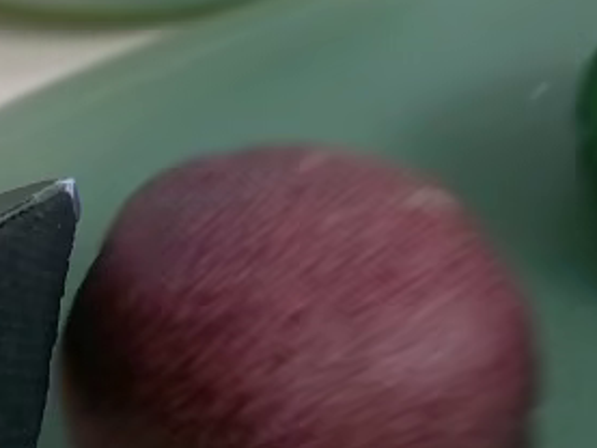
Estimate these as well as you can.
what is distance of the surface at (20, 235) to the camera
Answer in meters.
0.086 meters
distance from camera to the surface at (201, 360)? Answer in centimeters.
9.2 centimeters
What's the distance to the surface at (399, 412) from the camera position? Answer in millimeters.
92 millimeters
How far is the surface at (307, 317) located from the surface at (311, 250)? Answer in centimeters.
0.8 centimeters
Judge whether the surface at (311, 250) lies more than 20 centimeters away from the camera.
Nope
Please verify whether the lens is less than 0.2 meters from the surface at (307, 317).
Yep
